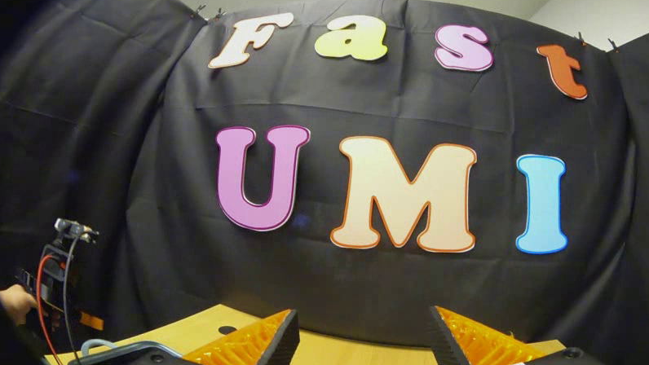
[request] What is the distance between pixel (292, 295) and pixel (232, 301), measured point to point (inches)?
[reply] 8.8 inches
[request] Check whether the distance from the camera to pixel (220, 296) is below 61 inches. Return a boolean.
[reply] True
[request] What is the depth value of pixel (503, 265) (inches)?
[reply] 21.4 inches
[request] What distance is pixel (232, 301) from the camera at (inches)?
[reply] 28.0 inches
